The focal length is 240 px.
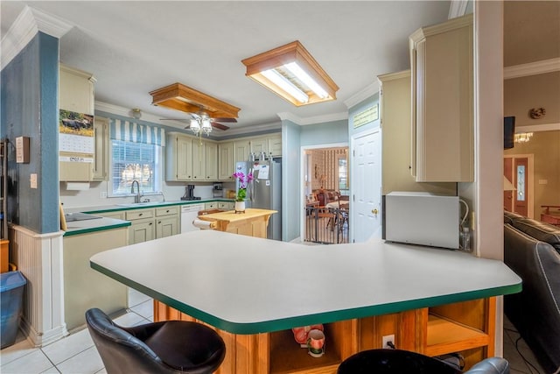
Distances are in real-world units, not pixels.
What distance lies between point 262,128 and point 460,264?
466cm

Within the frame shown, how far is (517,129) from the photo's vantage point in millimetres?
2861

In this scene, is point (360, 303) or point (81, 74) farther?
point (81, 74)

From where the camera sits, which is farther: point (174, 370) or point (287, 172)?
point (287, 172)

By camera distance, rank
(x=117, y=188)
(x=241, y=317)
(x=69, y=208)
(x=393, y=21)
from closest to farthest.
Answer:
1. (x=241, y=317)
2. (x=393, y=21)
3. (x=69, y=208)
4. (x=117, y=188)

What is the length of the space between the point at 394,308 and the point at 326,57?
2.38 m

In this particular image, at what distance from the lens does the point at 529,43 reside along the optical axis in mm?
2357

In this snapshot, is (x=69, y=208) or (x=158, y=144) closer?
(x=69, y=208)

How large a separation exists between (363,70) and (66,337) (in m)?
3.84

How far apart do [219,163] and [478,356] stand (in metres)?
5.32

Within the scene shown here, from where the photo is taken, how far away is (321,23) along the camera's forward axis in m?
1.90

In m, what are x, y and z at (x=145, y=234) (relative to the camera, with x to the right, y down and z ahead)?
(-2.18, 0.77, 3.87)

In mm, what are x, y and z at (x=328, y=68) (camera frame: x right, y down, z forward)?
(545, -1327, 2676)

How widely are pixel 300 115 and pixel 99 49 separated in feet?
10.5

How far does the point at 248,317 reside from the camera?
0.70 meters

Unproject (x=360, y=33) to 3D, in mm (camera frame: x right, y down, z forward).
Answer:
(686, -1313, 2043)

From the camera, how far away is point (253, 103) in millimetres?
3881

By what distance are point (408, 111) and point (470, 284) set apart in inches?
52.4

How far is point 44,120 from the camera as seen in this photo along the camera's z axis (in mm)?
1856

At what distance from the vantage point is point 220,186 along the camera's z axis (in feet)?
19.3

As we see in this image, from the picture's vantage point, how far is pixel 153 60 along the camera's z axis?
8.10 feet

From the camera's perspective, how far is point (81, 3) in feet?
5.57

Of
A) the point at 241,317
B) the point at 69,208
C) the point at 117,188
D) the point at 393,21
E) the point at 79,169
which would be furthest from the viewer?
the point at 117,188
